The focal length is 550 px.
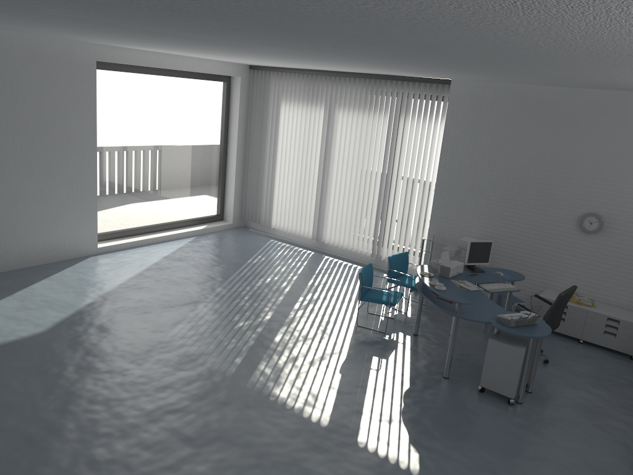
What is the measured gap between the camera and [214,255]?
9275 mm

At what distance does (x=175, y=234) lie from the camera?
9.99 meters

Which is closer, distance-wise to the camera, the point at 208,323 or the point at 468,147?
the point at 208,323

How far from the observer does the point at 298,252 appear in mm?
9960

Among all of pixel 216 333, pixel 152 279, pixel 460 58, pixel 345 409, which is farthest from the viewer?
pixel 152 279

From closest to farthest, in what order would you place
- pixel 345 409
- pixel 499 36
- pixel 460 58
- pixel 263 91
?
pixel 499 36, pixel 460 58, pixel 345 409, pixel 263 91

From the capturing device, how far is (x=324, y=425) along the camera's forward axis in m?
4.85

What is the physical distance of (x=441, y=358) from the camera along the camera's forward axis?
6.35 m

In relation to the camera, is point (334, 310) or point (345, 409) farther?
point (334, 310)

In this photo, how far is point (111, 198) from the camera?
913 cm

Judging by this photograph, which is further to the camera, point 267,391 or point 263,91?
point 263,91

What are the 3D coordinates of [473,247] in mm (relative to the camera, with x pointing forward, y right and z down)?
(7074, 2022, 132)

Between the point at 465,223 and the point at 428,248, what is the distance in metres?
0.66

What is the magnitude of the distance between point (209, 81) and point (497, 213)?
574 cm

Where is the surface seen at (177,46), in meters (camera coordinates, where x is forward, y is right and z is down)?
(6.59, -1.68, -2.30)

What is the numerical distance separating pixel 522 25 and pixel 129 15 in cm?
250

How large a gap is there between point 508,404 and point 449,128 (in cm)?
431

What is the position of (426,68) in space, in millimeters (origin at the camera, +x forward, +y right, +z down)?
(6253, 1252, -1921)

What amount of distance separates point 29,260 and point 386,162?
565cm

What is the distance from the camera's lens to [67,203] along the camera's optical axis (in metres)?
8.17

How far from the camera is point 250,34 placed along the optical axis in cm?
412

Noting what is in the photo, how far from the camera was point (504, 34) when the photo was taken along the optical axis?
9.06 feet

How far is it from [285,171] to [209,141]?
5.24 feet
